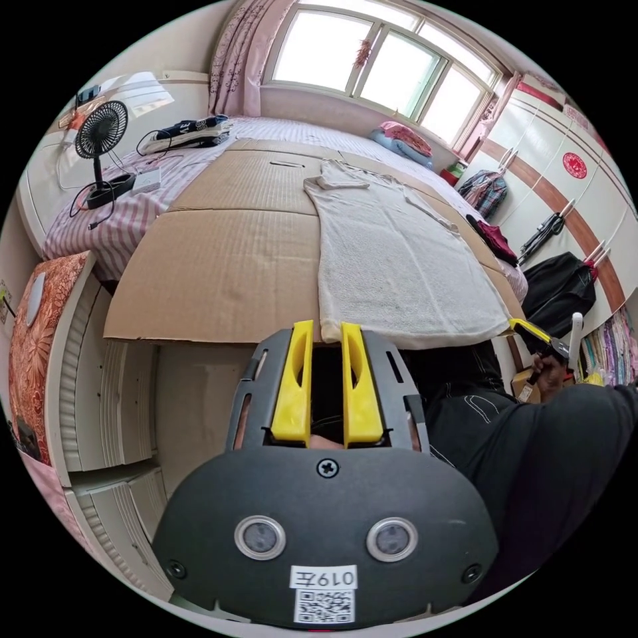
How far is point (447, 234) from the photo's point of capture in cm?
72.6

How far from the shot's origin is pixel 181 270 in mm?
303

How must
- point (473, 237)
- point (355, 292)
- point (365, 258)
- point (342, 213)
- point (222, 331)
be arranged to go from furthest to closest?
point (473, 237)
point (342, 213)
point (365, 258)
point (355, 292)
point (222, 331)

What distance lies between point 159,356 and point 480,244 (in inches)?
90.27

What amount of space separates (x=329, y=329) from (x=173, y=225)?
1.565 feet

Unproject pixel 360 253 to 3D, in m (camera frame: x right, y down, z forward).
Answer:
(0.095, -0.179, 0.443)

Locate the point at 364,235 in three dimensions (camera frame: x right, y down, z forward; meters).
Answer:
(0.120, -0.255, 0.490)

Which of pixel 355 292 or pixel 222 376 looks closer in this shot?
pixel 355 292

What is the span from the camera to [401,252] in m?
0.504

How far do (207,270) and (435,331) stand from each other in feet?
1.679

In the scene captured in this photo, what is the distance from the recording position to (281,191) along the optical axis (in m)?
0.526

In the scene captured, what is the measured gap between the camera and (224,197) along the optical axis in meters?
0.447

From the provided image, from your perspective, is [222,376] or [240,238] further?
[222,376]

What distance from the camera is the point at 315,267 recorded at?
389 millimetres

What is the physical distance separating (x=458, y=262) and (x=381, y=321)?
1.846 feet

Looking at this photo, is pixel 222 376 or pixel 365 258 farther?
pixel 222 376

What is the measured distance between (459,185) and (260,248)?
4.385 meters

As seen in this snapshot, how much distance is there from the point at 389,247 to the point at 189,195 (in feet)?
2.159

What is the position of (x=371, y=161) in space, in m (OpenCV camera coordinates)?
(0.391, -1.295, 1.108)

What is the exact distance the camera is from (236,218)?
1.336 feet

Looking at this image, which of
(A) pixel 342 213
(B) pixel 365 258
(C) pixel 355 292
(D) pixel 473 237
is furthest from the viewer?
(D) pixel 473 237

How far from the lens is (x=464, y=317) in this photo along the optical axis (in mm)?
464

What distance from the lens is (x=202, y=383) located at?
3.313 feet
